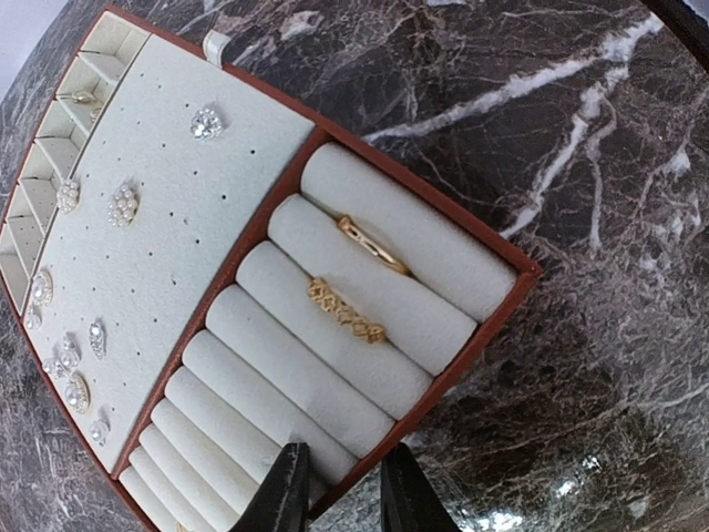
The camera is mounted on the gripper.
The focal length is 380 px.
- What's the spatial distance between point (43, 73) and point (359, 418), in meters? Reply in plain English.
- About 0.299 meters.
- Find which of point (197, 247) and point (284, 476) lies farther from the camera. Reply in plain English.
- Point (197, 247).
- Camera distance of point (492, 464), in meters? Reply in plain English.
- About 0.094 meters.
- What is the distance between the camera and point (314, 402), in meters? Reply in plain English.
- Roughly 0.086 meters.
- Measure point (427, 172) to point (197, 247), straight line. Report lengths in meters. Reply in plain English.
- Best guess: 0.067 meters.
- Between point (492, 464) and point (314, 402), how far is it, in meters? Reply in plain English.
- Roughly 0.057 meters.
- camera to point (359, 418) distance pls
Report lengths in meters. Reply in plain English.
- Point (359, 418) sits about 0.082 meters away.
- Give me the depth of point (427, 172). Report lengths in meters. Reply in plain English.
- The camera is 0.104 meters from point (427, 172).
